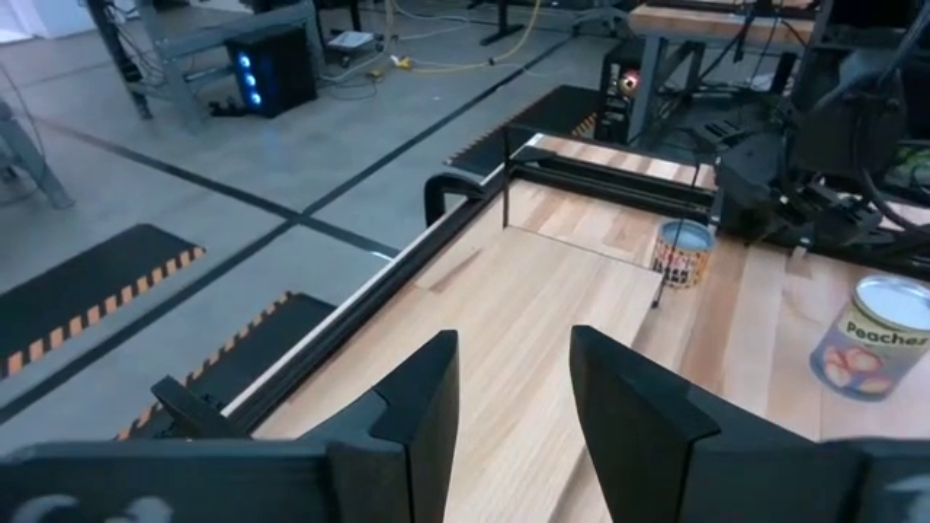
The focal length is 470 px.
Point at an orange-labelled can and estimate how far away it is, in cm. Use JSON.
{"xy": [680, 254], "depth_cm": 54.6}
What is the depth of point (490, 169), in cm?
258.4
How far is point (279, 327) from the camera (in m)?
1.663
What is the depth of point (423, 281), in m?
0.593
